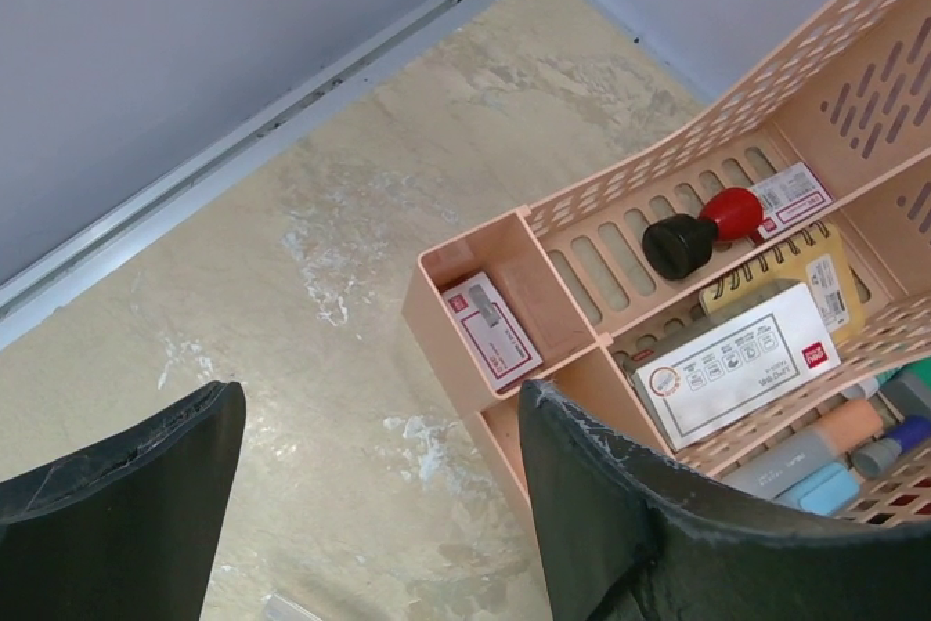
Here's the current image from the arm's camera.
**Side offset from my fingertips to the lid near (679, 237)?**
right by 0.180 m

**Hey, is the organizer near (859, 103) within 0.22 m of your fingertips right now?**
no

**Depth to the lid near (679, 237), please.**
0.376 m

